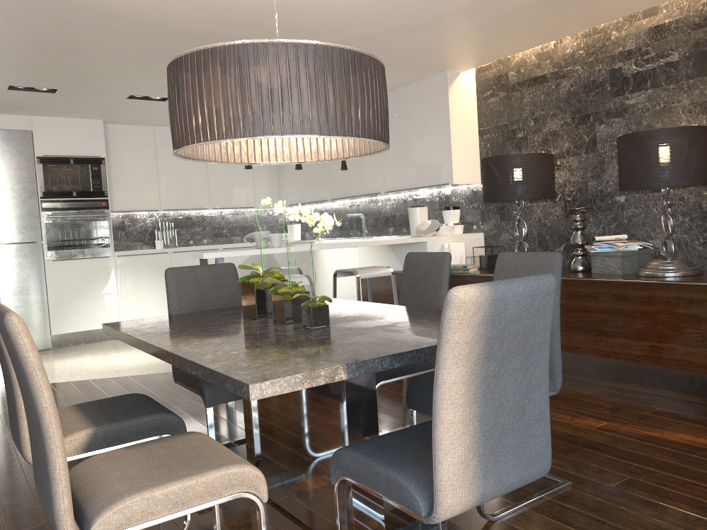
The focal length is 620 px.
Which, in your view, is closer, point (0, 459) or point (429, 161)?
point (0, 459)

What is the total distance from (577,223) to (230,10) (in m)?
2.81

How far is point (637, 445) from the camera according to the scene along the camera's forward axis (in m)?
2.84

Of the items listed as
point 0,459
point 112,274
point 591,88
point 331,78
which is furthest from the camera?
point 112,274

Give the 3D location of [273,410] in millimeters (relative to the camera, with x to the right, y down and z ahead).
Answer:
(-314, 576, 2531)

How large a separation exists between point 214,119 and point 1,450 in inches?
105

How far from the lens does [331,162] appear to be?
24.6ft

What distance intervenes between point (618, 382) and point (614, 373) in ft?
0.24

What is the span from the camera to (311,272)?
7.40 m

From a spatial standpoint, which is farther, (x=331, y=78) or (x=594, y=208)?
(x=594, y=208)

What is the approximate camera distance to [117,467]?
1.81m

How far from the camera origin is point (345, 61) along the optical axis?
209 cm

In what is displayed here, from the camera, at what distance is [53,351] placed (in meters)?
7.00

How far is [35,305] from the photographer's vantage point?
23.2ft

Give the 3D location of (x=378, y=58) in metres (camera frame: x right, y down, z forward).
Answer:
(0.09, -0.74, 2.24)

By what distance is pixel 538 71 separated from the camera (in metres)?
5.14

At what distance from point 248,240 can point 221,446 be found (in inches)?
280

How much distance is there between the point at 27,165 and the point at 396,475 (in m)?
6.67

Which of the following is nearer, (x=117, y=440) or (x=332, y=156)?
(x=117, y=440)

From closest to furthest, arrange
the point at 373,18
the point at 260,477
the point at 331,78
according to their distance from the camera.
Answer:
the point at 260,477 < the point at 331,78 < the point at 373,18

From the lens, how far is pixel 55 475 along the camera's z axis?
152 cm

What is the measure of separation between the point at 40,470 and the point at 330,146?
1.38 meters

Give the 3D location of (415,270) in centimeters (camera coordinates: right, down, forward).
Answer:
(33, 3, 325)
